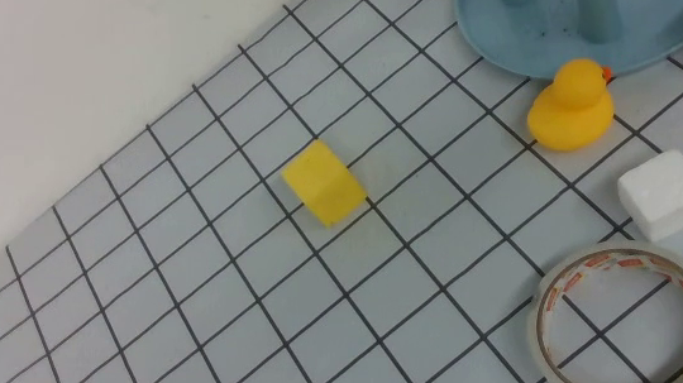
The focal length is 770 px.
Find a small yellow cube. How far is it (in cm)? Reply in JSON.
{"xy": [316, 176], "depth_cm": 48.4}
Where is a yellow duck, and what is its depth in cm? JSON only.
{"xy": [572, 113], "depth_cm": 44.9}
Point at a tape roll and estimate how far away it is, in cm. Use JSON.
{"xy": [643, 255], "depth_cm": 40.3}
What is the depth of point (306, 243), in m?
0.508
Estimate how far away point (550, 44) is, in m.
0.505
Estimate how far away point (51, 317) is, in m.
0.563
